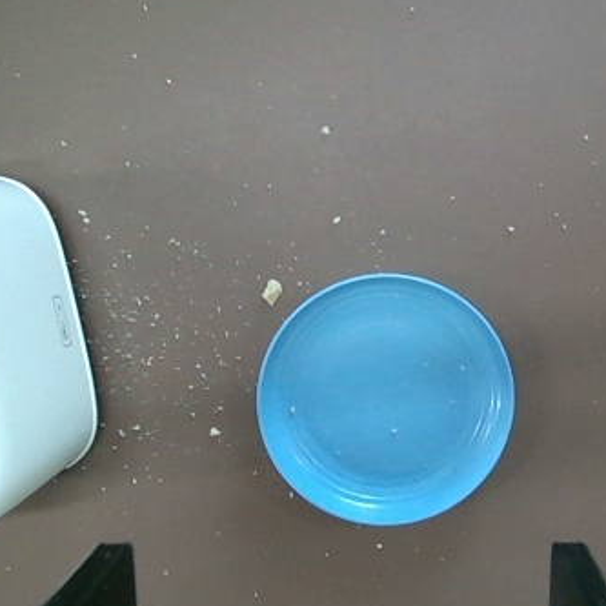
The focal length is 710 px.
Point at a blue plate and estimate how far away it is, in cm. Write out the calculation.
Pixel: (386, 383)
Edges: (267, 360), (507, 440)
Apparent size = √((507 - 267)² + (440 - 360)²) = 253 px
True size ≈ 19.6 cm
Distance = focal length · true size / apparent size = 710 · 19.6 / 253 = 55.0 cm
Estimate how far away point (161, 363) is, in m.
0.555
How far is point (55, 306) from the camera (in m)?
0.502
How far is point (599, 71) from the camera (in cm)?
54.7
